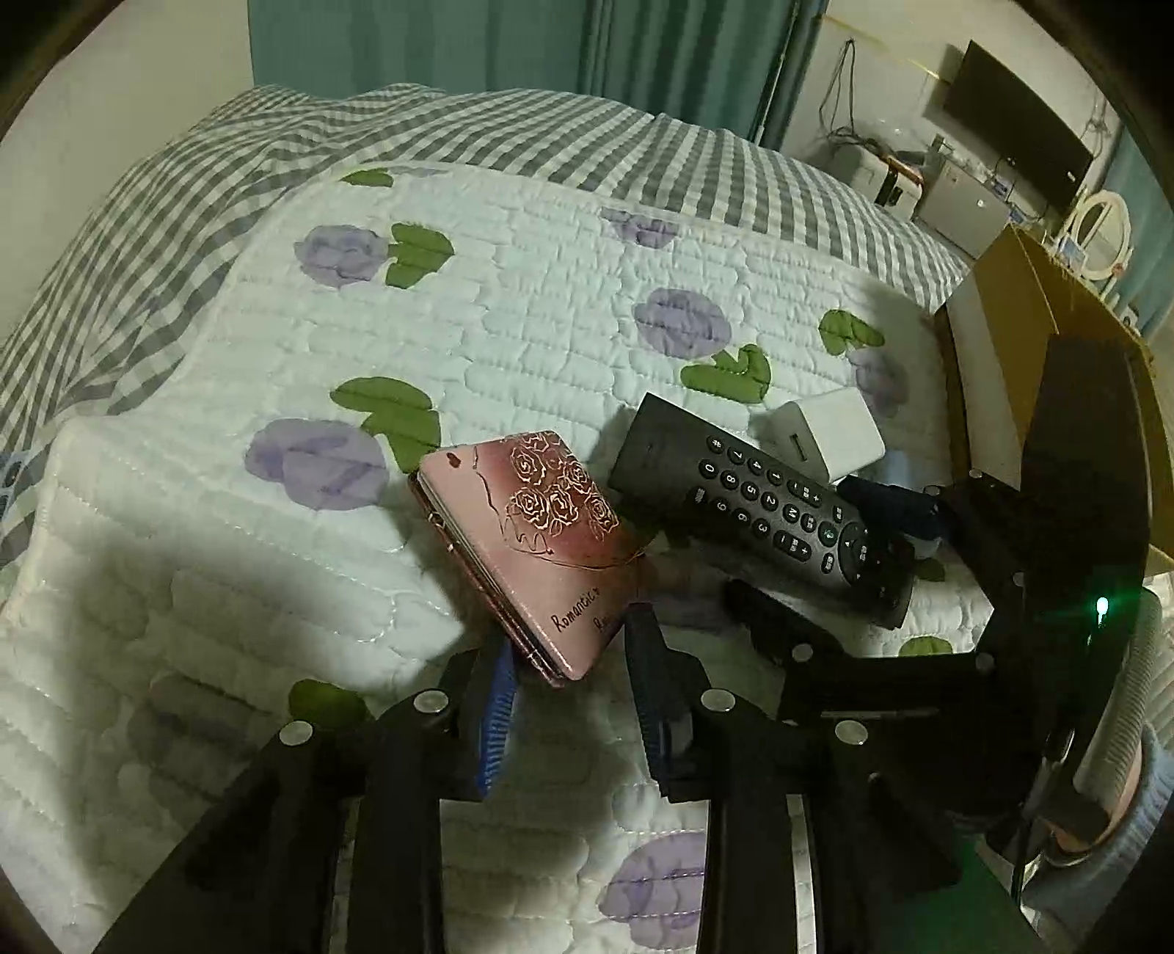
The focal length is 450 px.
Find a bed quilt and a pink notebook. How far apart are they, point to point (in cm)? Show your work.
Bed quilt: pixel (513, 293), depth ≈ 18.1 cm
Pink notebook: pixel (525, 547), depth ≈ 11.1 cm
Difference across the image ≈ 10.3 cm
Depth difference = 18.1 − 11.1 = 7.0 cm
Distance = √(difference across the image² + depth difference²) = √(10.3² + 7.0²) = 12.5 cm
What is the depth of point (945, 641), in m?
0.154
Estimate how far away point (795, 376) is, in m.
0.196
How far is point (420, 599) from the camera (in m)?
0.118
